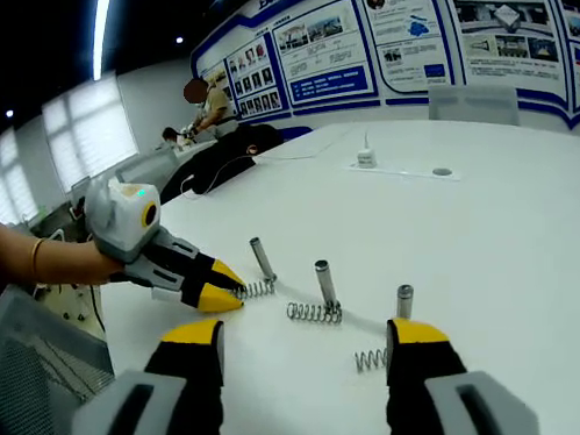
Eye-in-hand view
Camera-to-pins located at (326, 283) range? approximately 203mm
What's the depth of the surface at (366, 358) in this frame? approximately 163mm
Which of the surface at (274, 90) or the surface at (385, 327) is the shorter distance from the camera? the surface at (385, 327)
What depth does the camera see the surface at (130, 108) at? approximately 3413mm
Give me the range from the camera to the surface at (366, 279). approximately 244mm
